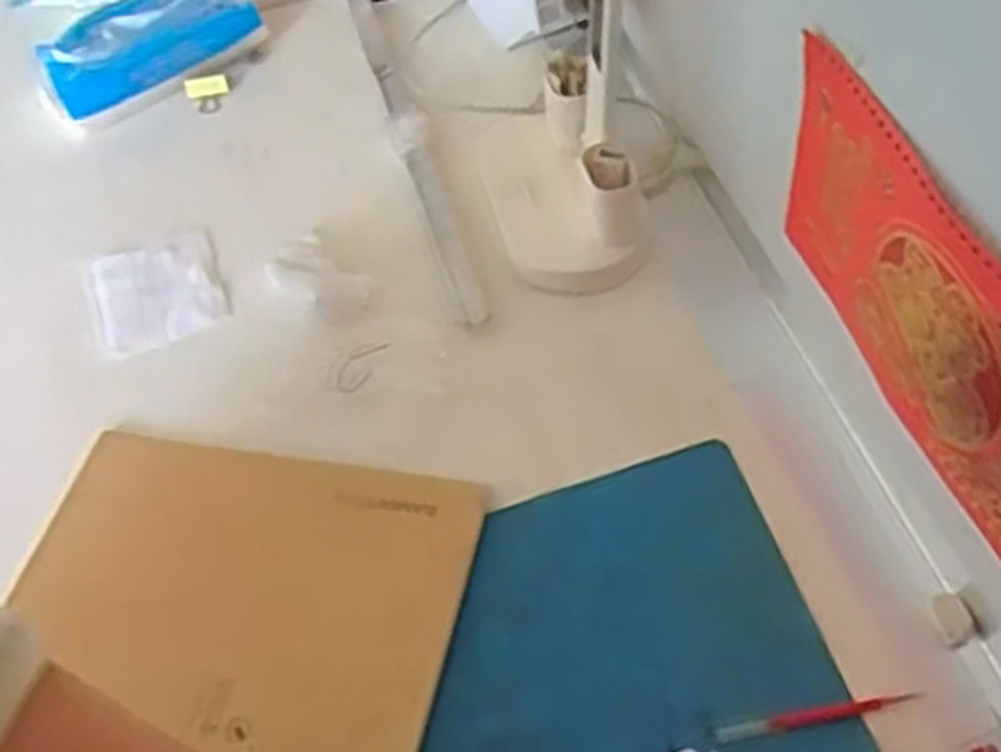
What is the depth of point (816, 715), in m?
0.543
